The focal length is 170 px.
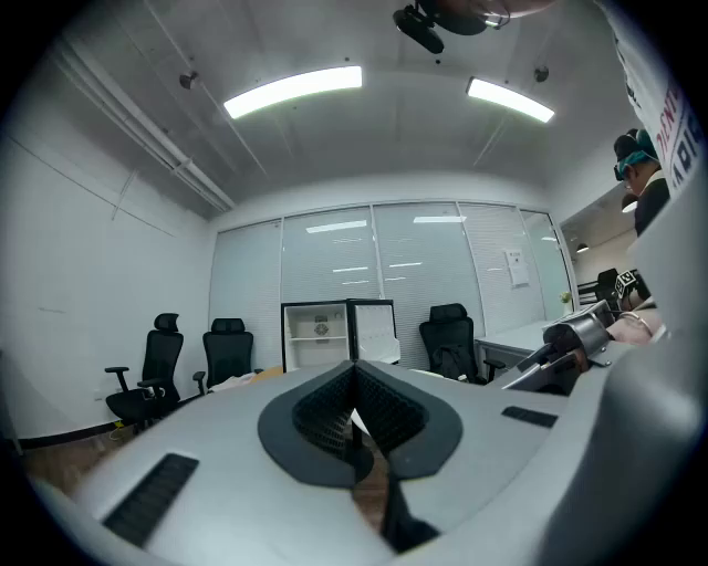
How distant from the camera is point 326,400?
0.076 m

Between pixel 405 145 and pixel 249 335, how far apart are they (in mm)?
3231

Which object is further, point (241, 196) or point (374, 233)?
point (241, 196)

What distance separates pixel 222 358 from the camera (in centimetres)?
127.6

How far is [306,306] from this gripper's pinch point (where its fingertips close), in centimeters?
86.7

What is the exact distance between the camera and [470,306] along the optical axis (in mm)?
1495

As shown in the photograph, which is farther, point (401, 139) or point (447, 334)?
point (401, 139)

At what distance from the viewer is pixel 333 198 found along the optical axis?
6.176 feet

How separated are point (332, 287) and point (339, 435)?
5.157 feet

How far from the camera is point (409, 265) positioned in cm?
163.3

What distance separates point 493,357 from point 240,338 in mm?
2399

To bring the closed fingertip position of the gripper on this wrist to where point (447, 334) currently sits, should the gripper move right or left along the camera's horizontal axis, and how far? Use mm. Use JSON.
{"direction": "right", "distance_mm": 818}

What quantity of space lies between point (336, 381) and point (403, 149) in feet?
9.372

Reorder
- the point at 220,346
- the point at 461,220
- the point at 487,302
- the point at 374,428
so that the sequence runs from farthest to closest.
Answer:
1. the point at 461,220
2. the point at 487,302
3. the point at 220,346
4. the point at 374,428

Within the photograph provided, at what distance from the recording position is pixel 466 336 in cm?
129.3

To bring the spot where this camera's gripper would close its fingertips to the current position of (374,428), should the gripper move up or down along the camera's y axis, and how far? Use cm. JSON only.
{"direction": "down", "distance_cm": 3.4}

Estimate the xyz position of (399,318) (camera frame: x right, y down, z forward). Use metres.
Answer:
(0.435, 0.361, 1.522)

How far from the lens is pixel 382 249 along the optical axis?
1.693 meters

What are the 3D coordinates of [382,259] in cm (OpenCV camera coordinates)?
(28.8, -22.0, 166.7)

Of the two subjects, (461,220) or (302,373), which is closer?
(302,373)

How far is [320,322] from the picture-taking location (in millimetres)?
1099

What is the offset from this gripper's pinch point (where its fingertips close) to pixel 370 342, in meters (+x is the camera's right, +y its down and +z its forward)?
(0.084, 0.294, 0.798)

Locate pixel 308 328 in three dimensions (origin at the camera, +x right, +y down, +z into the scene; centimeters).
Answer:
(-31.1, 32.8, 108.8)

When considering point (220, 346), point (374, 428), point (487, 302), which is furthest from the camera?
point (487, 302)

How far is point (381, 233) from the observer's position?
5.690ft

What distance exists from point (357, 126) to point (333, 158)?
1.931 ft

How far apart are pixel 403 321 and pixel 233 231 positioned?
2349mm
